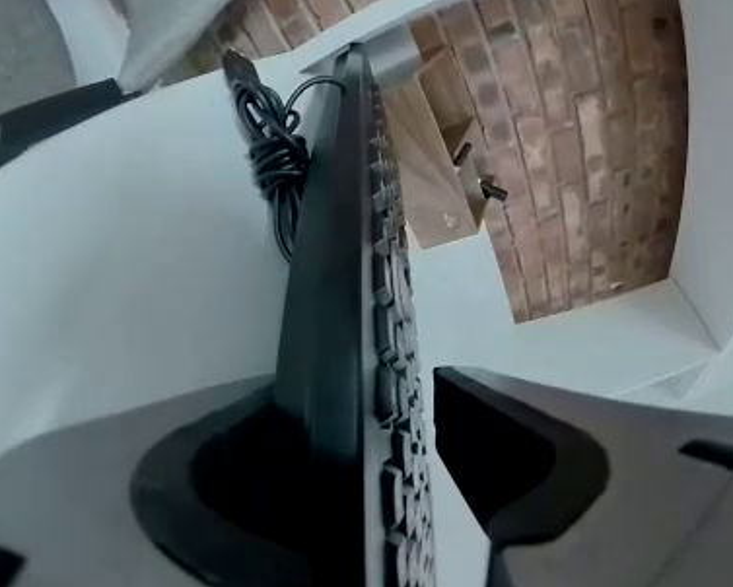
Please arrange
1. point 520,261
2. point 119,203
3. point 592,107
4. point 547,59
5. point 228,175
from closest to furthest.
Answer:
point 119,203 < point 228,175 < point 547,59 < point 592,107 < point 520,261

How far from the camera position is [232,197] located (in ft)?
0.348

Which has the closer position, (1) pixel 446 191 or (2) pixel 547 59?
(1) pixel 446 191

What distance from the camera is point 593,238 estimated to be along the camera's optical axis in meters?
0.587

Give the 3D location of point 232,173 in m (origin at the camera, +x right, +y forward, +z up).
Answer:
(-0.055, 0.106, 0.047)

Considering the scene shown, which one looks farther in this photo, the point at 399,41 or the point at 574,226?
the point at 574,226

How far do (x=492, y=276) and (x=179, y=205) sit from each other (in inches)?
24.00

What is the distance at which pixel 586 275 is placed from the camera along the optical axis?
0.676 m

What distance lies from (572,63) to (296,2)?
473 millimetres

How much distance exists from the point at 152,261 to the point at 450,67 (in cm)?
36.8

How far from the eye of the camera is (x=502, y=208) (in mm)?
569

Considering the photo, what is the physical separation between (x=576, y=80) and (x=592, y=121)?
87mm

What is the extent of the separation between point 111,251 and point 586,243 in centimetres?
81.1

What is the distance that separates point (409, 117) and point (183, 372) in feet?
0.852

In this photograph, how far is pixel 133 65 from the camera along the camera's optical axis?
17.4 cm

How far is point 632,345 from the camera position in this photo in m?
0.528

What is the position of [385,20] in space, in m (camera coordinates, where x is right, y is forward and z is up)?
(0.012, 0.136, 0.172)

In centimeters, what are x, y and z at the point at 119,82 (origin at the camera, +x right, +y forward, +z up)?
(-21.0, 16.0, 16.3)

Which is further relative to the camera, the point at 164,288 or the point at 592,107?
the point at 592,107

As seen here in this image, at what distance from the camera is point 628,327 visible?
55.1 centimetres

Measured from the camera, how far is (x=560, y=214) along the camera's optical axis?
1.824 ft

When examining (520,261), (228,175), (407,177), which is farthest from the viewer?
(520,261)

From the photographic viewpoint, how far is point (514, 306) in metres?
0.800
